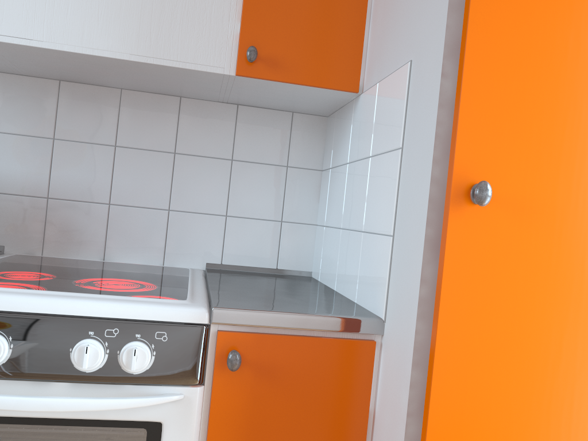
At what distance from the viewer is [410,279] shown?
0.97m

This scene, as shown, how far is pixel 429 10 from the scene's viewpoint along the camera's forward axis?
1012 millimetres

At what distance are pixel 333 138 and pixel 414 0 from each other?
0.59m

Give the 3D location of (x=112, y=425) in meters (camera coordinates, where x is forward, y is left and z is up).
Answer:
(0.99, 0.32, -0.41)

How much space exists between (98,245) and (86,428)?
74 centimetres

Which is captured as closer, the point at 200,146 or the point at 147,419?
the point at 147,419

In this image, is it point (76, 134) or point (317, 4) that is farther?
point (76, 134)

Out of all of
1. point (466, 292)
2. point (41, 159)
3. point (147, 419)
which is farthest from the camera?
point (41, 159)

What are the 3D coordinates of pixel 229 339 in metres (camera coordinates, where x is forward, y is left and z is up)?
(1.02, 0.10, -0.25)

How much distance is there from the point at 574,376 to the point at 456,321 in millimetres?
222

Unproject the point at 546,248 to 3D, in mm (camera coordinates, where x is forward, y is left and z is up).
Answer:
(835, -439, -56)

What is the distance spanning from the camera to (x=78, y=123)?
1.61 metres

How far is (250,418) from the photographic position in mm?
1030

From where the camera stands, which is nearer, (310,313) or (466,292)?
(466,292)

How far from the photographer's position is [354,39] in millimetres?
1377

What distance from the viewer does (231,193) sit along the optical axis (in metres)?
1.69

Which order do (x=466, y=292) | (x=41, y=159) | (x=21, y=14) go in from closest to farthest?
(x=466, y=292), (x=21, y=14), (x=41, y=159)

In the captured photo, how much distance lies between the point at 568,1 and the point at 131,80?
44.4 inches

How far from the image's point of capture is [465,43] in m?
0.82

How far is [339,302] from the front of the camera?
4.06ft

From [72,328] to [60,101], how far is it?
899mm

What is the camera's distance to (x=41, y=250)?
1592 millimetres

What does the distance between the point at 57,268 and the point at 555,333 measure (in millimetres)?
1148
